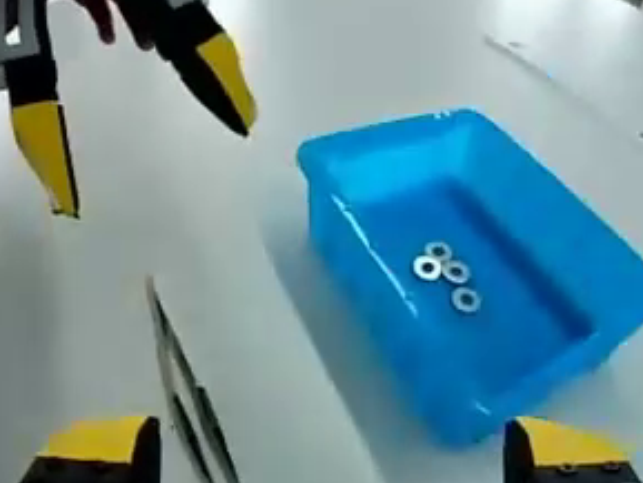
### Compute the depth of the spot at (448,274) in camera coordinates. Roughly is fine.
24 cm.

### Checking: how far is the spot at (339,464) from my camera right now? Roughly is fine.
18 cm.

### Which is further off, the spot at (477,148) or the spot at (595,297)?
The spot at (477,148).

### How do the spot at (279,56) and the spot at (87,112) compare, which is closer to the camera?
The spot at (87,112).

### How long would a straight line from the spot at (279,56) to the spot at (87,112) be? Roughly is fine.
19 cm.

